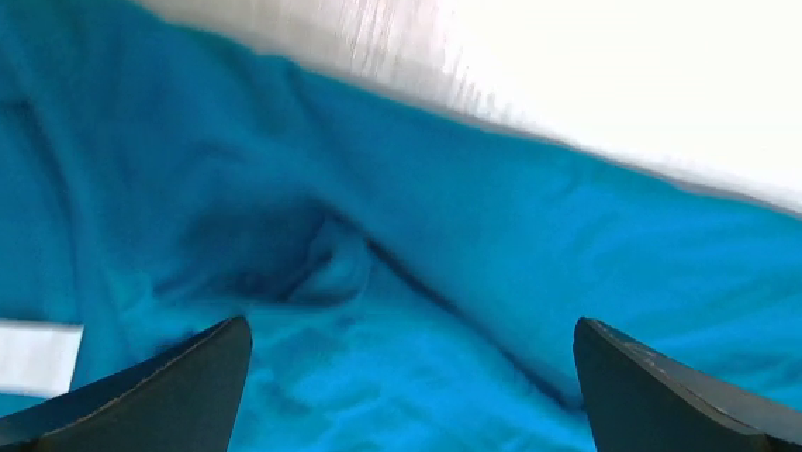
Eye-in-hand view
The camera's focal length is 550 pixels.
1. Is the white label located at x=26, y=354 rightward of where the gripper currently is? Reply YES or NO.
NO
